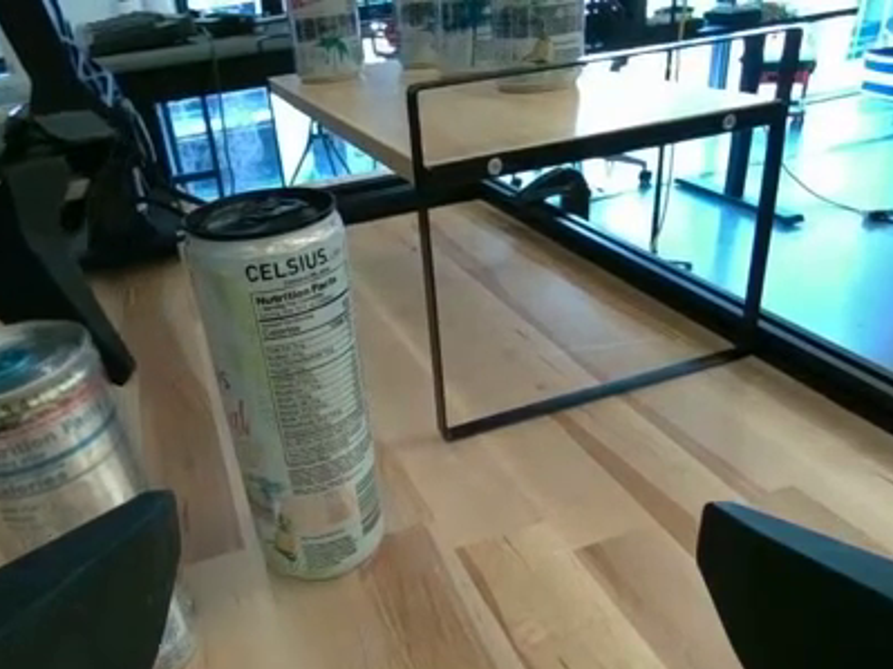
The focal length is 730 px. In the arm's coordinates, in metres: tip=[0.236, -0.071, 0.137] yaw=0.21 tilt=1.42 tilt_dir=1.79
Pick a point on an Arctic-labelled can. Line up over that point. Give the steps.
Arctic-labelled can: at (267, 249)
Spot straight below the gripper: below the picture
Gap right in the picture ≈ -0.049 m
Gap up in the picture ≈ 0.146 m
Picture right, in the arm's axes = (cos(yaw), sin(yaw)) = (cos(0.21), sin(0.21)) = (0.978, 0.208)
Picture up, in the arm's axes = (-sin(yaw), cos(yaw)) = (-0.208, 0.978)
Move = gap right × picture right + gap up × picture up = -0.049 × (0.978, 0.208) + 0.146 × (-0.208, 0.978) = (-0.078, 0.133) m
New position = tip + move = (0.236, -0.071) + (-0.078, 0.133) = (0.158, 0.062) m
Length of the move = √((-0.078)² + 0.133²) = 0.154 m
Lined up before moving (within 0.02 m)? 0.154 ≥ 0.02, so no
